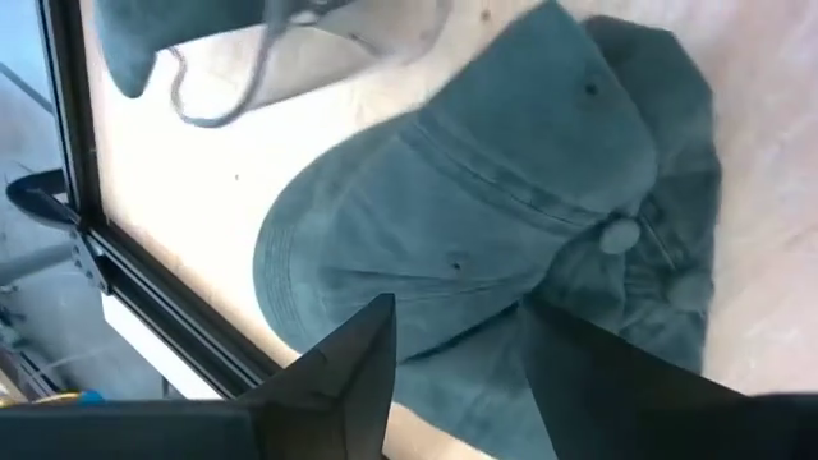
| hand lateral shift for the top button at <620, 231> | Right 0.05 meters. |
| lateral and vertical fingertip move to the hat at <432, 212> | Left 0.00 meters / up 0.02 meters. |
| sensor-to-top button at <620, 231> distance | 0.12 meters. |
